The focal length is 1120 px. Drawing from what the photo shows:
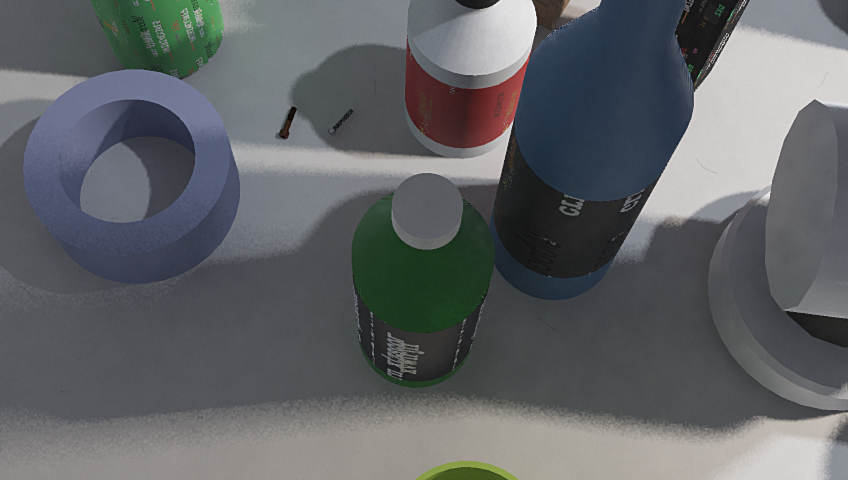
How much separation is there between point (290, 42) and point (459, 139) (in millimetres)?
134

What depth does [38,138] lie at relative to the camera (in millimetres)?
629

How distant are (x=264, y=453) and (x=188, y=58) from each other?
24.2cm

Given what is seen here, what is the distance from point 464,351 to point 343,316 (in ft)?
0.273

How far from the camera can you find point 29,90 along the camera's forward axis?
2.275 feet

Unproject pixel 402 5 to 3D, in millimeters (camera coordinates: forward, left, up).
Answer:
(723, 14, 151)

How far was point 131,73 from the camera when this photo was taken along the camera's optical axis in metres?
0.646

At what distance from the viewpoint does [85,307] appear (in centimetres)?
64.5

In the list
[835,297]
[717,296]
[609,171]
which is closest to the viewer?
[609,171]

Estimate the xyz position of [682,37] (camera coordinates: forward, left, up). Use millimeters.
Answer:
(640, -148, 116)

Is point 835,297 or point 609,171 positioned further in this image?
point 835,297

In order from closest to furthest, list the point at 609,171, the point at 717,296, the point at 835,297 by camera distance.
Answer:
the point at 609,171 < the point at 835,297 < the point at 717,296

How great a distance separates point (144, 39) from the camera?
647 millimetres

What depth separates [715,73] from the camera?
713mm

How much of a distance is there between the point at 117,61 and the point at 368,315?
273 mm

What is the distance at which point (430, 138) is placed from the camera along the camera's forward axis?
2.207 ft

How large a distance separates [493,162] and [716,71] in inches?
6.23

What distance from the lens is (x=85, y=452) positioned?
61.6cm

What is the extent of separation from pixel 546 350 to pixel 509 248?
0.227ft

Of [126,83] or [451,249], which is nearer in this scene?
[451,249]

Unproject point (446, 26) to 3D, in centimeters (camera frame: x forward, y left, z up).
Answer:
(57.9, -1.2, 11.0)

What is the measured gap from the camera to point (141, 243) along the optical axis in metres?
0.609
